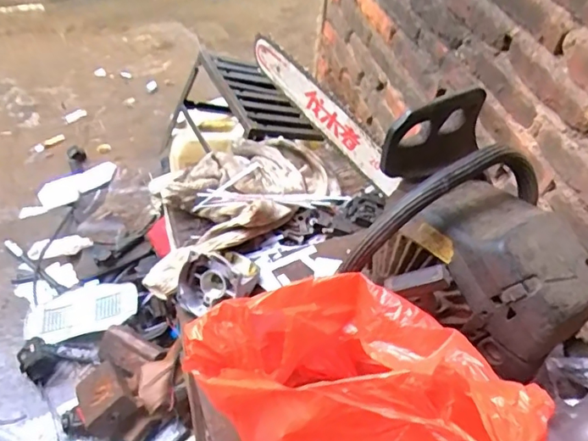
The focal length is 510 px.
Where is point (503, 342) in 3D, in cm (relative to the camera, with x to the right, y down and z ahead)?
(22.4, 13.0, 54.2)

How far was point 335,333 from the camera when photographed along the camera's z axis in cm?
55.0

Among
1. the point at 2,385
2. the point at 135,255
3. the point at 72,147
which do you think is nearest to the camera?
the point at 2,385

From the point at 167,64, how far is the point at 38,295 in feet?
4.638

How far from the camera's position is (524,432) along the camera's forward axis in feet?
1.093

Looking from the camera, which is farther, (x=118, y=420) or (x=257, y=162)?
(x=118, y=420)

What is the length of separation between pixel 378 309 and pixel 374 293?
0.69 inches

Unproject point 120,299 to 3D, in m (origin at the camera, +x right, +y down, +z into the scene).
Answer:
(-0.534, 0.244, 1.566)

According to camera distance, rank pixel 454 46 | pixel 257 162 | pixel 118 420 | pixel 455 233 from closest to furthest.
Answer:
pixel 455 233 < pixel 257 162 < pixel 454 46 < pixel 118 420

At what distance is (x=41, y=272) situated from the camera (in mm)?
1709

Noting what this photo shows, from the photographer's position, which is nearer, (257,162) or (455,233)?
(455,233)

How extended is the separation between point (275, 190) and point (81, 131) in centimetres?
191.3

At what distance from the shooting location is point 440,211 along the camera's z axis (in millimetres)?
584

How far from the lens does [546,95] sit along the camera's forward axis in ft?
2.667

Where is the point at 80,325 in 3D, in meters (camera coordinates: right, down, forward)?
(-0.647, 0.316, 1.536)

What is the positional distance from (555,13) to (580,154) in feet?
0.704

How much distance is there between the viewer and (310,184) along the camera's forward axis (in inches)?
32.00

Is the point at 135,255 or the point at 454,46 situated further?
the point at 135,255

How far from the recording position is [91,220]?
5.956ft

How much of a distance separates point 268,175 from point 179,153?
95.1 cm

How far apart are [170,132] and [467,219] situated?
122.1cm

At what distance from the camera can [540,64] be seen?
81.2 cm

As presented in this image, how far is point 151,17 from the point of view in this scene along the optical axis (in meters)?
2.606
